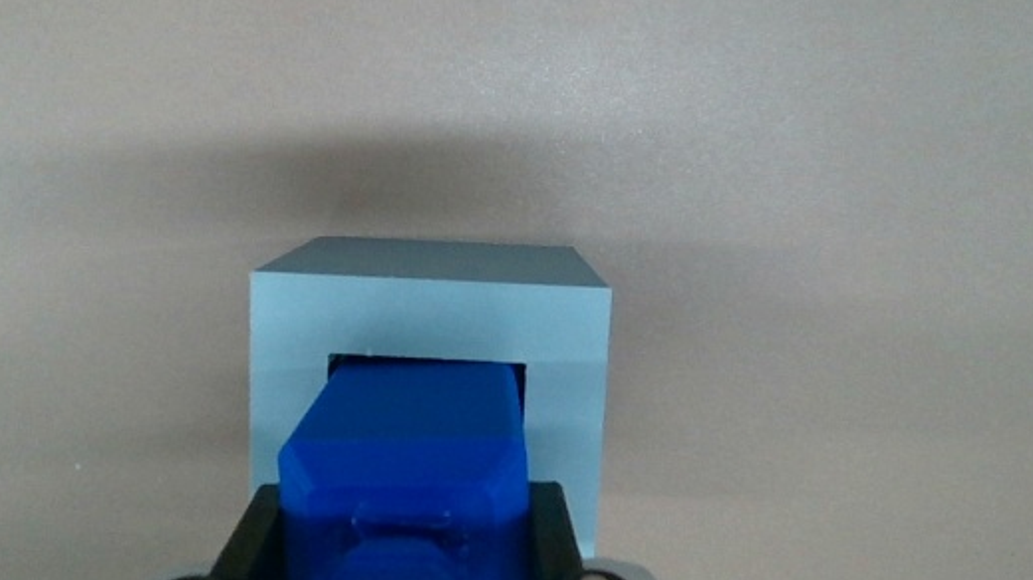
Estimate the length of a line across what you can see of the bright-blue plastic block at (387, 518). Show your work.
Actual size ≈ 4.3 cm
Edge pixels: (285, 520), (526, 516)
Apparent size = √((526 - 285)² + (520 - 516)²) = 241 px
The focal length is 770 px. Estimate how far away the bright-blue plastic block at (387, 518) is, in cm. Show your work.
Distance = focal length · actual size / apparent size = 770 · 4.3 / 241 = 13.7 cm
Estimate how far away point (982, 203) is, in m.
0.266
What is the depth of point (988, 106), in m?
0.263
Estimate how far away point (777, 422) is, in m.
0.275
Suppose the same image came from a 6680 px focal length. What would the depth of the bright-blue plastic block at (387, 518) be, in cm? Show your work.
Distance = focal length · actual size / apparent size = 6680 · 4.3 / 241 = 119.2 cm
